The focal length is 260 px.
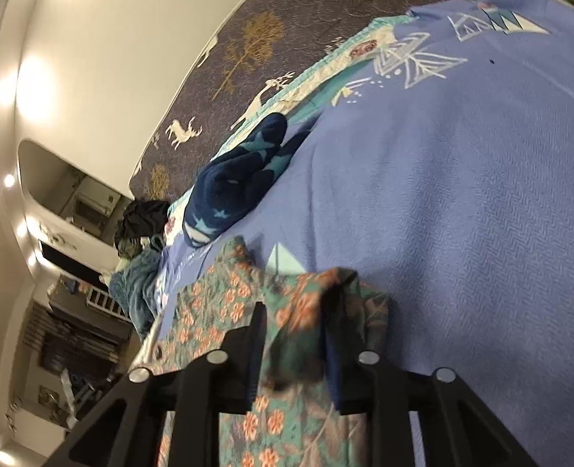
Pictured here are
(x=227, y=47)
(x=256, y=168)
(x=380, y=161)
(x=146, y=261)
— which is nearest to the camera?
(x=380, y=161)

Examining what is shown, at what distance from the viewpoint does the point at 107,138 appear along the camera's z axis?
1385 millimetres

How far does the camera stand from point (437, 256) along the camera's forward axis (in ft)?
0.390

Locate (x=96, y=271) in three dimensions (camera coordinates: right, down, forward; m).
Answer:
(-3.023, 0.580, 3.215)

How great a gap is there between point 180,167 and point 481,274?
135.2 cm

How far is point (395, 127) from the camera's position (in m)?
0.197

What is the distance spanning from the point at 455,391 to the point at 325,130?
299 millimetres

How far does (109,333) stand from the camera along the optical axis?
11.652 feet

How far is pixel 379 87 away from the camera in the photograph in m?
0.251

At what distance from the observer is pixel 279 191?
11.92 inches

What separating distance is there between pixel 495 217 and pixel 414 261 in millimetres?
53

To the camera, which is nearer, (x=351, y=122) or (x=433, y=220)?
(x=433, y=220)

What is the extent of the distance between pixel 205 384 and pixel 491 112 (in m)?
0.225

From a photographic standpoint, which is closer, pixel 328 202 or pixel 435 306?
pixel 435 306

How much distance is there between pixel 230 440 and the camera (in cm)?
14.5

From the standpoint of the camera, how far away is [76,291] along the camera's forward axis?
132.49 inches

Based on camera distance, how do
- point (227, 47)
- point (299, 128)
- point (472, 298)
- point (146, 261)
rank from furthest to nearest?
point (146, 261)
point (227, 47)
point (299, 128)
point (472, 298)

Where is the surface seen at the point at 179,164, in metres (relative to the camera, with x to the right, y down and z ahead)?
(-0.562, -0.360, 1.228)

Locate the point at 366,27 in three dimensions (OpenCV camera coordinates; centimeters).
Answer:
(22.1, -58.5, 53.0)

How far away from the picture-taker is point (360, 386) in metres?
0.067

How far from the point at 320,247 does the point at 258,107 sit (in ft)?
2.385

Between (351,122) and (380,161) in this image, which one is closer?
(380,161)

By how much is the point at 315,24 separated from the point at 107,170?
1.775 meters
